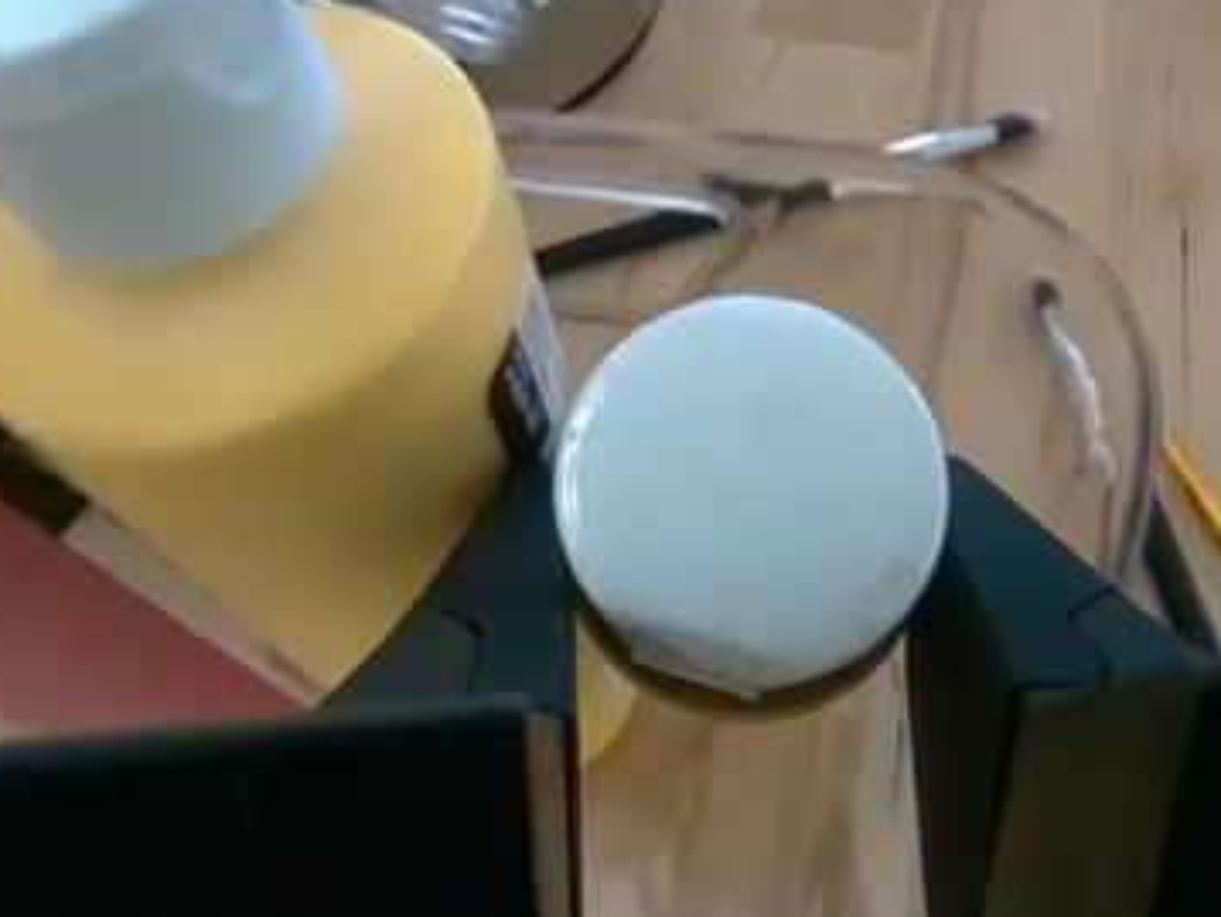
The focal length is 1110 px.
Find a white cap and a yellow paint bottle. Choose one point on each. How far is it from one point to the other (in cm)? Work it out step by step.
White cap: at (63, 1), depth ≈ 6.5 cm
Yellow paint bottle: at (250, 318), depth ≈ 8.0 cm
Gap in the image plane ≈ 1.9 cm
Depth gap = 8.0 − 6.5 = 1.5 cm
Straight-line distance = √(gap in the image plane² + depth gap²) = √(1.9² + 1.5²) = 2.4 cm
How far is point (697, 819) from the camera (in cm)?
19.2
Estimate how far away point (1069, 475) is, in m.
0.215
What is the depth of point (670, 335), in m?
0.078
